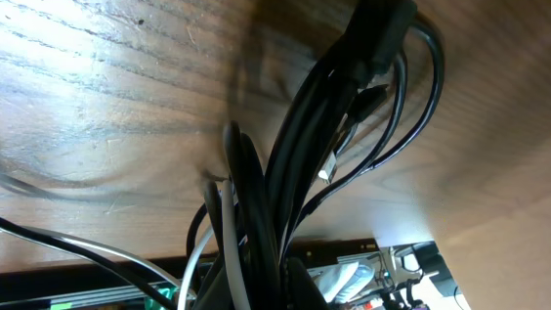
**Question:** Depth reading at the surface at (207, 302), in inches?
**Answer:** Roughly 2.5 inches

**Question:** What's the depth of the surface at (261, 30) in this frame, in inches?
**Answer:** Roughly 4.1 inches

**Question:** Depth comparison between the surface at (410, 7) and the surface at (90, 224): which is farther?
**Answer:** The surface at (90, 224)

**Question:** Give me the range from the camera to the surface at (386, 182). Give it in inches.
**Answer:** Roughly 10.9 inches

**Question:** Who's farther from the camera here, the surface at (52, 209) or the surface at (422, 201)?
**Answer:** The surface at (422, 201)

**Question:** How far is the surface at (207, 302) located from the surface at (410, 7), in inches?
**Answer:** Roughly 4.0 inches

